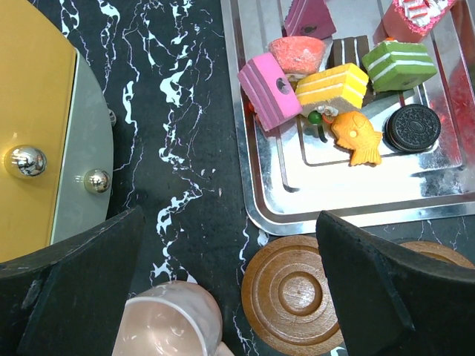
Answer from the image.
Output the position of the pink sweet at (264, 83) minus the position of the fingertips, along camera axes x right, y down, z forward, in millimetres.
(32, -108, 119)
